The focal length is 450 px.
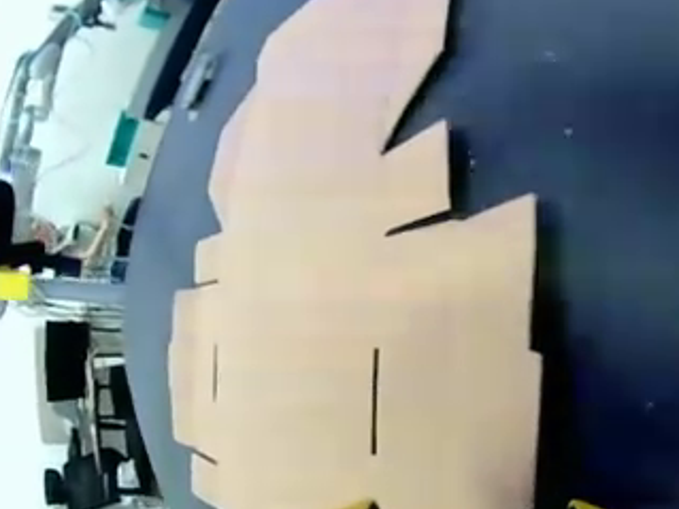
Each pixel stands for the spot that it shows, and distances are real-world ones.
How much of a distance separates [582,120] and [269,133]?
239mm

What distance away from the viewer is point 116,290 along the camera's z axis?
1830 mm

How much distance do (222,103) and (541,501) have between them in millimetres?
471

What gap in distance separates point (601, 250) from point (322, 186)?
0.158 metres

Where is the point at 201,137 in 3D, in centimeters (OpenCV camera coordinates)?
(-16.9, -14.0, 50.2)

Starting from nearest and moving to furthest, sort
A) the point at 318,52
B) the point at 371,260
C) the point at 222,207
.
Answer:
the point at 371,260, the point at 318,52, the point at 222,207

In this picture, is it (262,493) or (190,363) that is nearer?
(262,493)

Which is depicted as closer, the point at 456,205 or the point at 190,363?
the point at 456,205

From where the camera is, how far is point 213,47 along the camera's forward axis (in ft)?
2.001

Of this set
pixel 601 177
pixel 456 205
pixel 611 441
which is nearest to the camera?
pixel 611 441

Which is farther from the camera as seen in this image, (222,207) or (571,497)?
(222,207)

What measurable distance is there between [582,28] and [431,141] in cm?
7.7

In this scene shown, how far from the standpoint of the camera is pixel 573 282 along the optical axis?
12.1 cm

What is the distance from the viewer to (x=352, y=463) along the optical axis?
0.603 feet

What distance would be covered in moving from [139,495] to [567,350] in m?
2.884

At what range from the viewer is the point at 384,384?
17.5 centimetres

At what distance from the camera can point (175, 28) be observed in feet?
4.102

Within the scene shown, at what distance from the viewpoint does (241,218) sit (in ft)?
1.076

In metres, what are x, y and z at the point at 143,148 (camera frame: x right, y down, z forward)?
(-1.284, -0.708, 2.625)

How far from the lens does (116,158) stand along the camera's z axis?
2.598 metres

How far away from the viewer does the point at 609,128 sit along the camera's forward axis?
12.0cm

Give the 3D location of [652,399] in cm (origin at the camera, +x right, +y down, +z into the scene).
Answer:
(8.2, 3.7, 9.3)

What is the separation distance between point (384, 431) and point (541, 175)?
11.6cm
